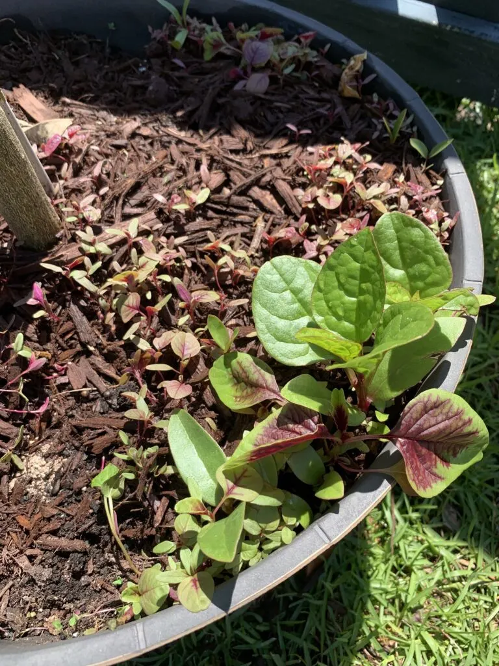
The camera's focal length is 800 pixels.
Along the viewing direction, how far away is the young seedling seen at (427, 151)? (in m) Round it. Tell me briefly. Roughly 0.60m from the viewpoint.
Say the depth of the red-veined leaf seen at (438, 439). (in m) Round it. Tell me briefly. About 0.45m from the camera.
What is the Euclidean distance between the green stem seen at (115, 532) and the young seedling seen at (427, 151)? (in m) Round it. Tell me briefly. Close to 0.35m.
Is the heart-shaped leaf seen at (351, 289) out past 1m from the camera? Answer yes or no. No
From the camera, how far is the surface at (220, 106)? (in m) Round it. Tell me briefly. Depth: 0.65m.
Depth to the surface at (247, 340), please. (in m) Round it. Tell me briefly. The camera is 0.54m from the surface at (247, 340).
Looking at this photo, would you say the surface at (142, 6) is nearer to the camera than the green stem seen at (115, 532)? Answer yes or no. No
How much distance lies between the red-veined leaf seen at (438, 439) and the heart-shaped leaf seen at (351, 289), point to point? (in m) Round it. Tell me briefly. Straight line: 0.10m.
